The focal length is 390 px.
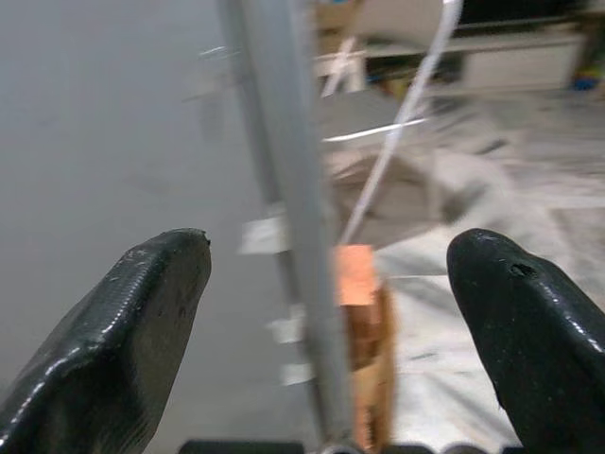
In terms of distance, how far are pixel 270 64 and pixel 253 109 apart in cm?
3.1

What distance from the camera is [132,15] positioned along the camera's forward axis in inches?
8.72

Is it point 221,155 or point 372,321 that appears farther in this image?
point 372,321

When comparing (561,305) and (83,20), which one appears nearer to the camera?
(561,305)

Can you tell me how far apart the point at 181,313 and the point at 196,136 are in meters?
0.208

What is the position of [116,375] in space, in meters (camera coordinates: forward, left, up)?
(0.059, 0.029, -0.023)

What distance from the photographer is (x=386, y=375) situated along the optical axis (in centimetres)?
89.0

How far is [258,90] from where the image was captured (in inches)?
9.84

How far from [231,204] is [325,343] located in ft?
0.671

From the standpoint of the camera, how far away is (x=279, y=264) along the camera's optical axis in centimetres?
34.4

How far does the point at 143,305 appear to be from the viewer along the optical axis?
2.56 inches

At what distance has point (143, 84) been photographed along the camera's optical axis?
246 millimetres

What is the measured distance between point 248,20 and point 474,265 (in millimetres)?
202

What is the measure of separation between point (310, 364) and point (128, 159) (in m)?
0.298

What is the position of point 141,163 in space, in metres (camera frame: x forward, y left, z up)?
(0.282, 0.120, 0.046)

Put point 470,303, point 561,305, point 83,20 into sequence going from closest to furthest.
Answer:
point 561,305, point 470,303, point 83,20

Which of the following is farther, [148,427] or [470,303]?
[470,303]

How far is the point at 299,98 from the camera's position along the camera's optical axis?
10.13 inches

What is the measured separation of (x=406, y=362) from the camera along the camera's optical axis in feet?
3.103

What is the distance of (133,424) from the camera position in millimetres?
65

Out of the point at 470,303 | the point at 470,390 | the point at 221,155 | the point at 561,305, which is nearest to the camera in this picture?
the point at 561,305

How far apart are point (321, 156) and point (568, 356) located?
0.249 meters

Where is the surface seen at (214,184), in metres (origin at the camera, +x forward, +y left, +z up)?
(0.293, 0.069, 0.031)
